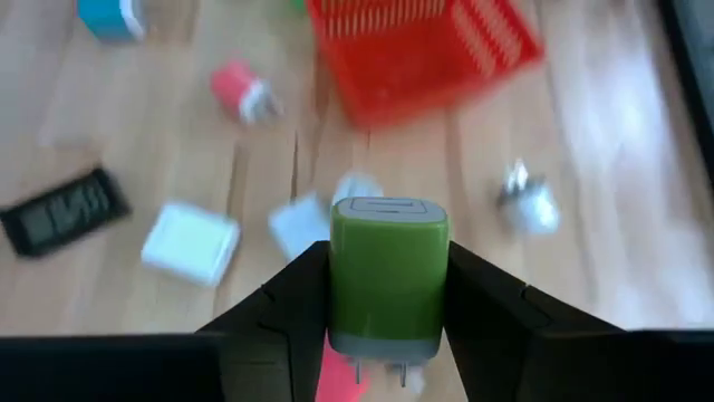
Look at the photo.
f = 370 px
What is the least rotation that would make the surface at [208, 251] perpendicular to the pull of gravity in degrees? 2
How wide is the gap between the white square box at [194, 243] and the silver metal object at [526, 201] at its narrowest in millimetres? 189
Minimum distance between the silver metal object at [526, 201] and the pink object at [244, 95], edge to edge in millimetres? 181
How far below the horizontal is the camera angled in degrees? 73
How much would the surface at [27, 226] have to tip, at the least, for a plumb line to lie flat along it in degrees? 88
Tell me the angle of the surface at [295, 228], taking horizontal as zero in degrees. 9
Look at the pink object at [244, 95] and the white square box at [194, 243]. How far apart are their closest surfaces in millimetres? 65
